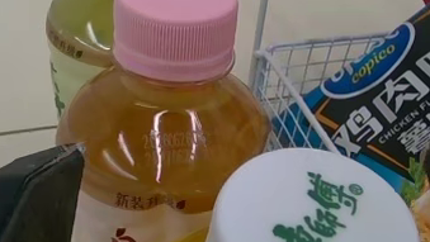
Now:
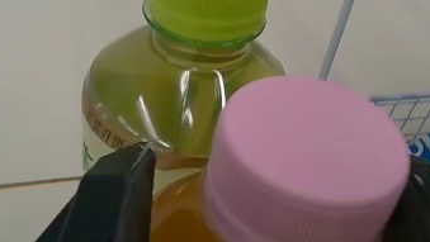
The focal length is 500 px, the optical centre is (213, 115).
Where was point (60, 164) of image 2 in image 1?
[47, 115]
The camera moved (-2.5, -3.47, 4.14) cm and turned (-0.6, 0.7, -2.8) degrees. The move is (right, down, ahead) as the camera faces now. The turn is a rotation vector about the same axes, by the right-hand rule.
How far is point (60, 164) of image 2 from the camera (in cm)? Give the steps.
In image 1: (47, 115)
Lens distortion: small
Corrected for the turn = (47, 115) rotated by (0.6, -0.7, 2.8) degrees = (40, 101)
Disparity in y = 101 - 164 = -63 px
Pixels from centre = 101 - 115 = -14 px
Depth = (focal length * move down - pixels from centre * move ahead) / disparity = (500 * (-3.47) - (-14) * 4.14) / (-63) = (-1735 - (-57.96)) / (-63) = -1677.04 / (-63) = 26.6 cm
